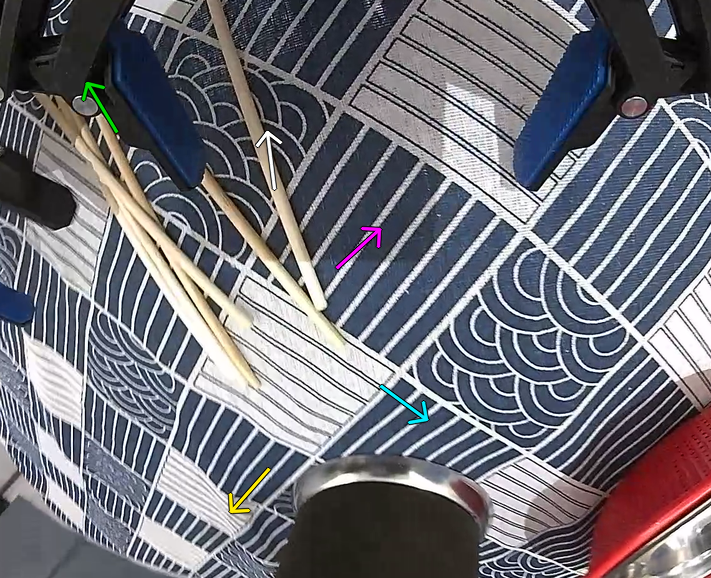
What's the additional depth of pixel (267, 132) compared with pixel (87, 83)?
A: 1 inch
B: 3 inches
B: 3 inches
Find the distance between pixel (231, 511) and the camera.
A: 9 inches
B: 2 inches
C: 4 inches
A: 9 inches
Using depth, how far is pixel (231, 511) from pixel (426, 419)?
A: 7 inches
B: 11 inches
A: 7 inches
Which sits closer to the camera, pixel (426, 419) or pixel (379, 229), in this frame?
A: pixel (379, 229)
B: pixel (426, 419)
A: pixel (379, 229)
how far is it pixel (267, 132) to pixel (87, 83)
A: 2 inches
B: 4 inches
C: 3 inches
C: 3 inches
